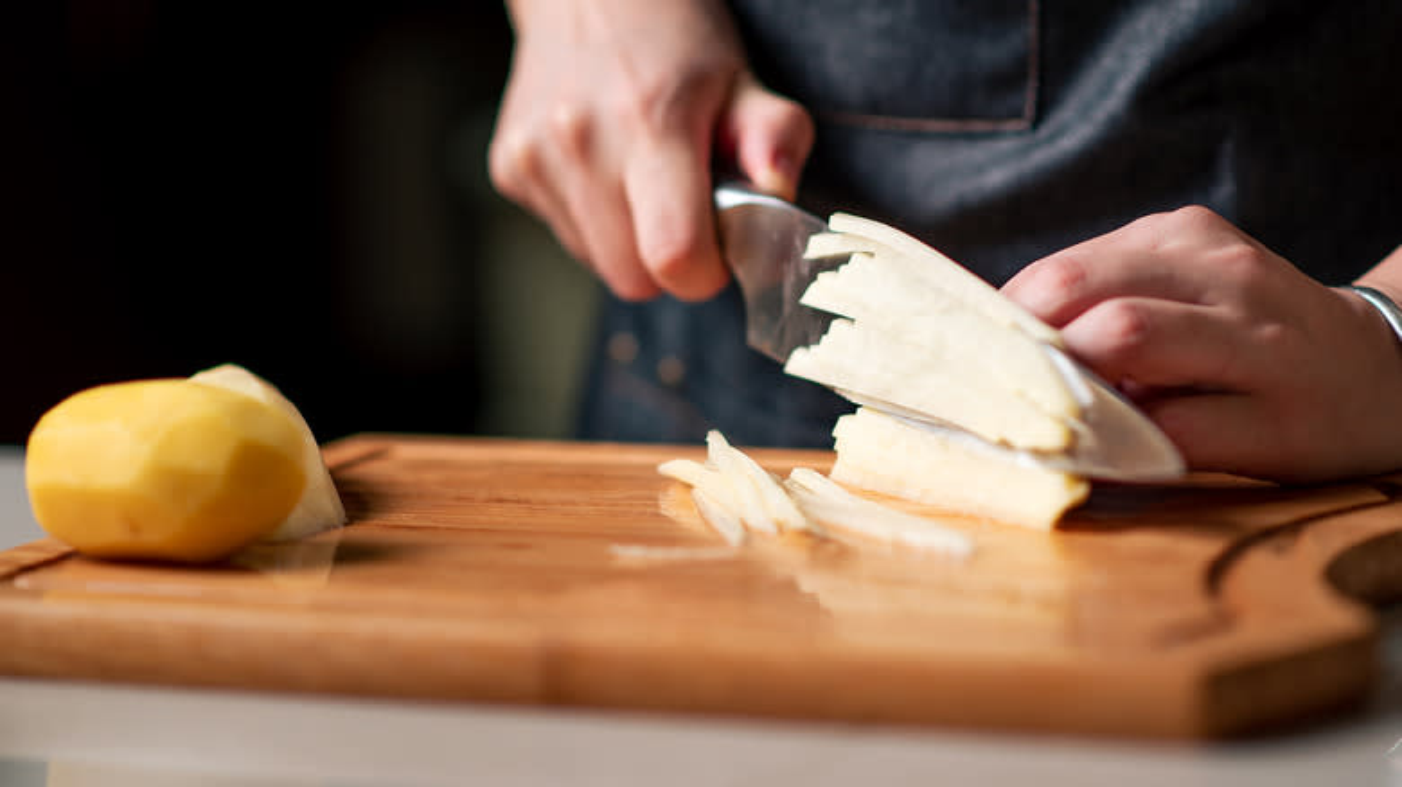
**I need to know which of the spot at pixel (1329, 223) and the sliced potato at (949, 471) is farther from the camera.**
the spot at pixel (1329, 223)

**How much distance lies between the spot at pixel (1158, 277) and the peeled potato at (162, 469), point to point? Answer in inches. Round it.**
12 inches

**How much distance separates the camera from the peeled potato at (162, 469)? Answer in inches. Round it.**
18 inches

**What's the range from the camera to the knife? Answer in inches. Round it.**
25 inches

**Guess how far the spot at pixel (1050, 202) is from the lens. Answer in inches. Round it.**
27 inches

**Measure the sliced potato at (949, 471) to the knife at (797, 326), straight line. Answer in inches. Round it.**
5 inches

**Is the gap between the camera and the spot at pixel (1106, 33) smaller than 60 inches?**
yep

**The spot at pixel (1158, 277) — depth? Answer in inches. Round it.**
20 inches

